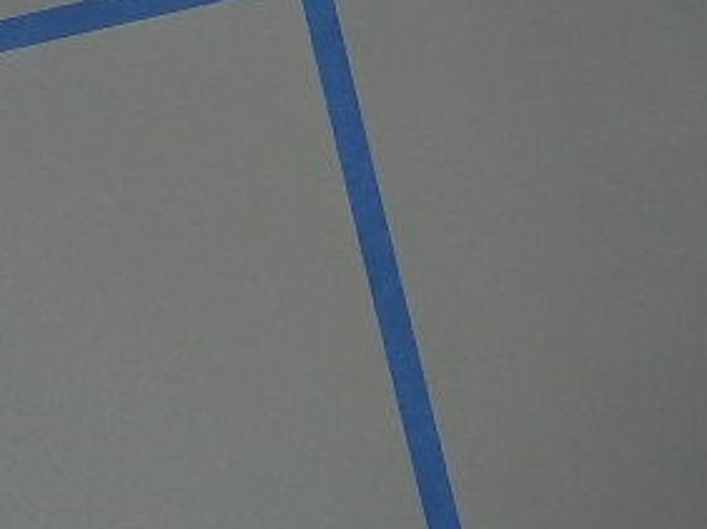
est. distance the surface at 690,36 to the surface at 146,510	22.6 cm.
range to the surface at 13,96	36.8 cm.
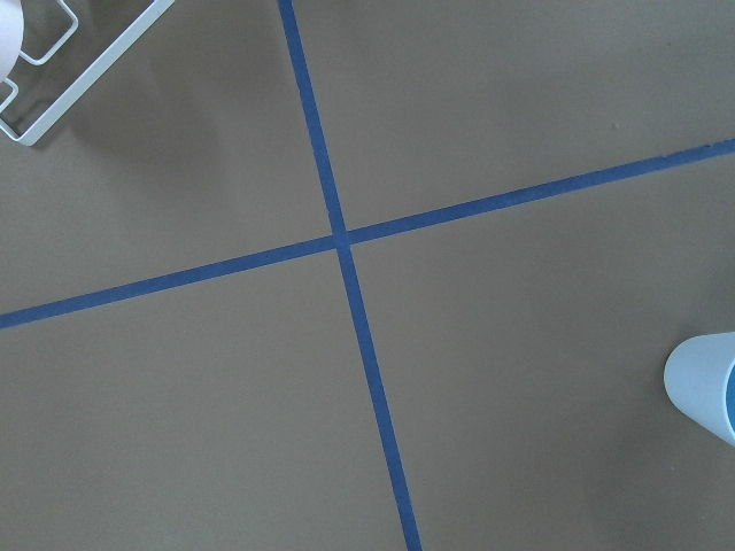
est. distance the surface at 340,181 to the surface at 427,431	18.6 cm.
range to the surface at 567,165	37.6 cm.
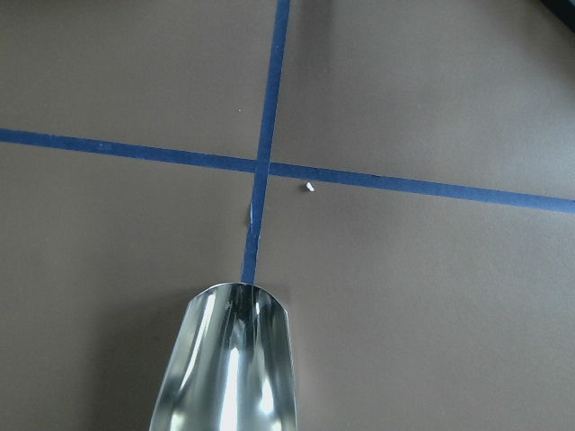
est. distance the surface at 294,308 to the surface at 461,405	14.9 cm.
range to the surface at 461,405	31.9 cm.
